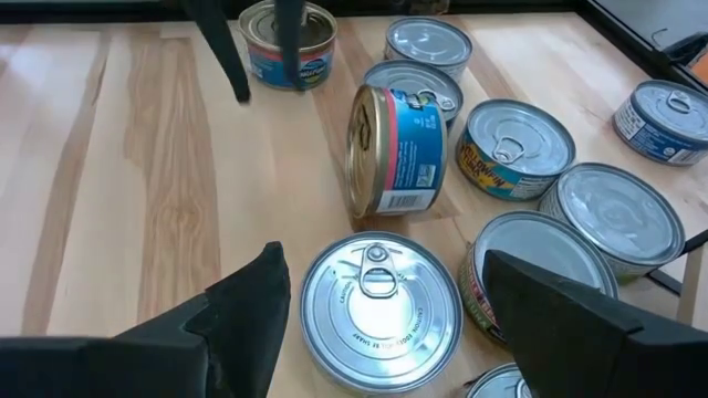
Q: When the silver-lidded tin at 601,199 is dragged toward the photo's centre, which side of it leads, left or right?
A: left
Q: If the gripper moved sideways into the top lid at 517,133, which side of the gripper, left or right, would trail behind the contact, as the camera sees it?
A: left
